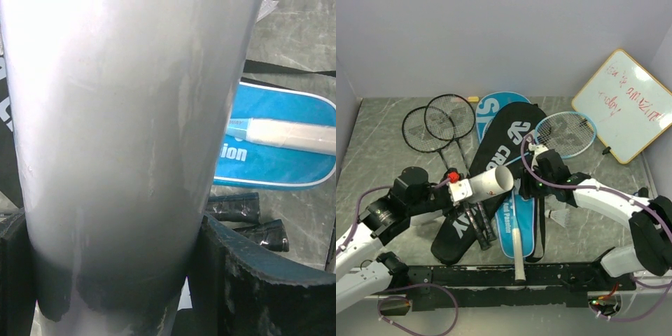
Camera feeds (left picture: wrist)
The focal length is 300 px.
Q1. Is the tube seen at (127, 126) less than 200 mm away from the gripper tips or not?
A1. Yes

